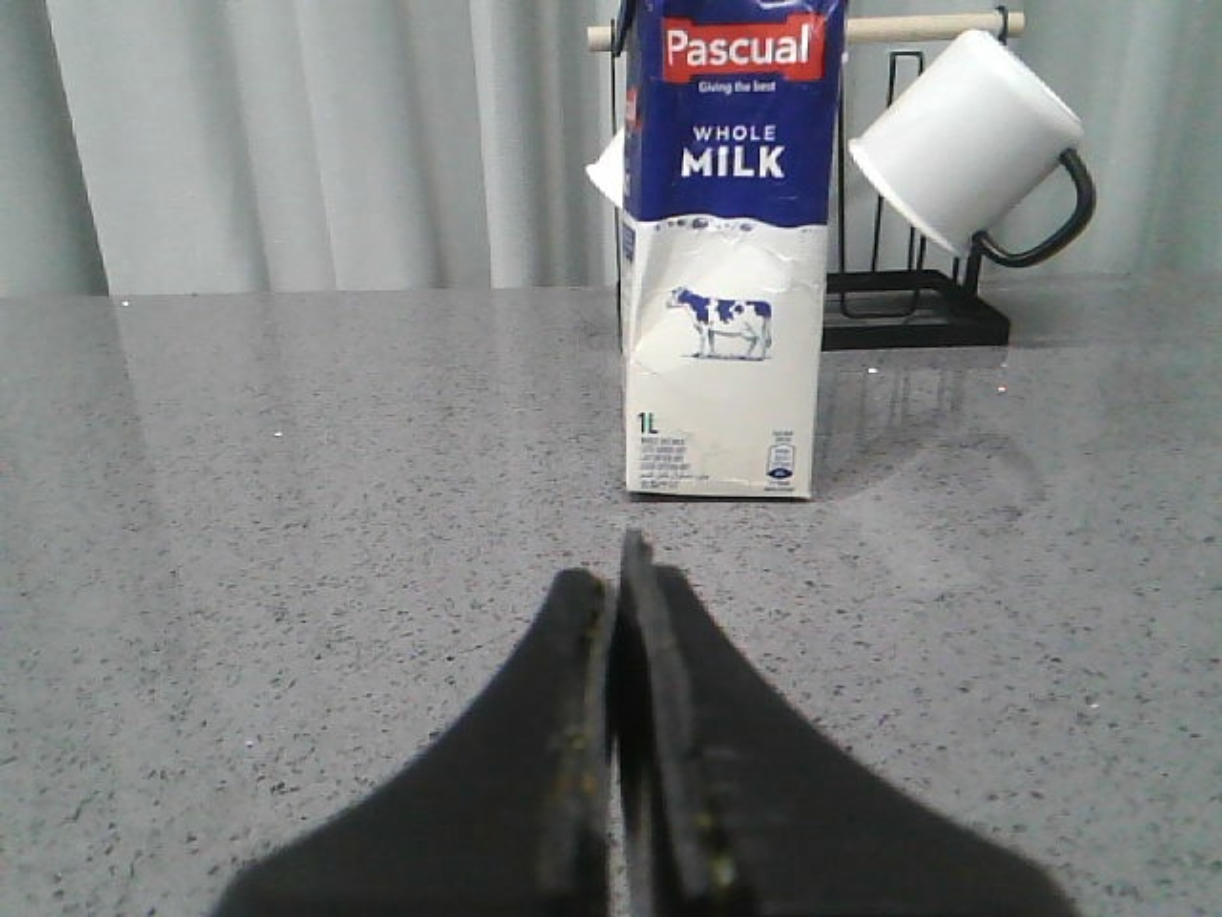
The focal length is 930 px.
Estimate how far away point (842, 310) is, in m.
0.589
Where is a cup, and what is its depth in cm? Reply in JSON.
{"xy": [978, 132], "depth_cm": 47.4}
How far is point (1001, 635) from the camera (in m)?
0.290
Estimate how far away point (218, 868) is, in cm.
22.0
